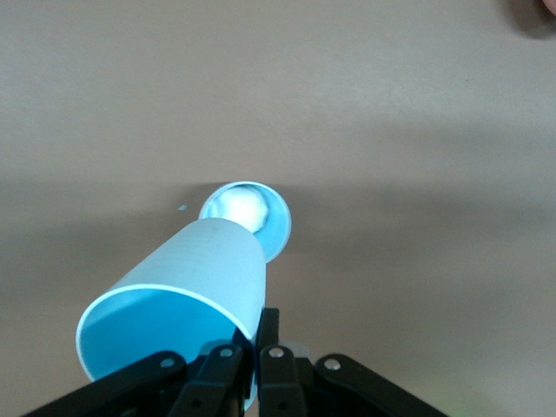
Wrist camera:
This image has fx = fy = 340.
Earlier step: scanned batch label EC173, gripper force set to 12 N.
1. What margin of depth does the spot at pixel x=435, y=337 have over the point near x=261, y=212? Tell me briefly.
Around 9.6 cm deeper.
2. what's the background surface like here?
It's a plain, smooth grey-beige surface with some soft shadows.
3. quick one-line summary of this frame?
A black gripper is at a light blue cup, with a second light blue cup just beyond it on a plain greyish surface.
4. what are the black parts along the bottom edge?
Those are the gripper's jaws, with screws visible on them.
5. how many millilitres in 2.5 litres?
2.5 litres is 2500 millilitres.
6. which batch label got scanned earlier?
The batch label scanned was EC173.
